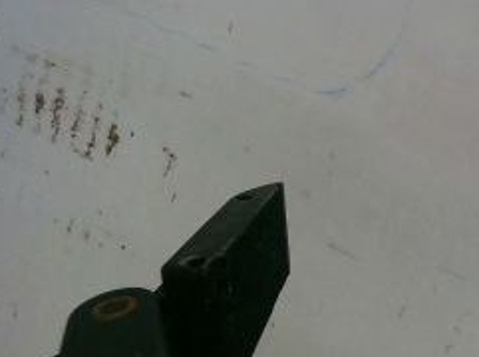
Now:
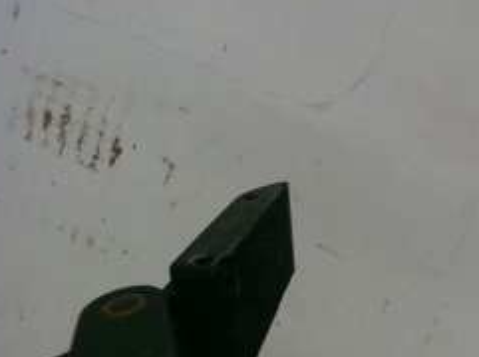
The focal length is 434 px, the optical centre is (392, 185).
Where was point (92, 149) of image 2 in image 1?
[87, 137]
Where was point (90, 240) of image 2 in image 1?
[86, 234]
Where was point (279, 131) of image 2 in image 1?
[289, 120]
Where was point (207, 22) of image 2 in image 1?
out of view
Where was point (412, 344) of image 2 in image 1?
[430, 353]
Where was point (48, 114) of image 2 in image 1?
[40, 97]
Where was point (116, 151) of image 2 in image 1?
[112, 139]
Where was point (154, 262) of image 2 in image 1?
[153, 259]
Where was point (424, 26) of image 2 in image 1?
[451, 5]
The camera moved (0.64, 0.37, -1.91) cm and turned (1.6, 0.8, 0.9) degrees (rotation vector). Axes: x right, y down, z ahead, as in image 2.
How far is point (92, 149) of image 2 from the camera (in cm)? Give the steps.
Match in image 1: (87, 137)
Lens distortion: small
With the camera's turn undone = (87, 137) rotated by (-1.6, -0.8, -0.9) degrees = (78, 154)
Disparity in x = 78 − 92 = -14 px
Pixels from centre = 78 − 392 = -314 px
Depth = (focal length × move right − pixels from centre × move ahead) ÷ disparity = (434 × 0.64 − (-314) × (-1.91)) ÷ (-14) = (277.76 − 599.74) ÷ (-14) = -321.98 ÷ (-14) = 23.0 cm
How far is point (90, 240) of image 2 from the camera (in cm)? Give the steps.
Match in image 1: (86, 234)
Lens distortion: small
With the camera's turn undone = (86, 234) rotated by (-1.6, -0.8, -0.9) degrees = (77, 252)
Disparity in x = 77 − 90 = -13 px
Pixels from centre = 77 − 392 = -315 px
Depth = (focal length × move right − pixels from centre × move ahead) ÷ disparity = (434 × 0.64 − (-315) × (-1.91)) ÷ (-13) = (277.76 − 601.65) ÷ (-13) = -323.89 ÷ (-13) = 24.9 cm
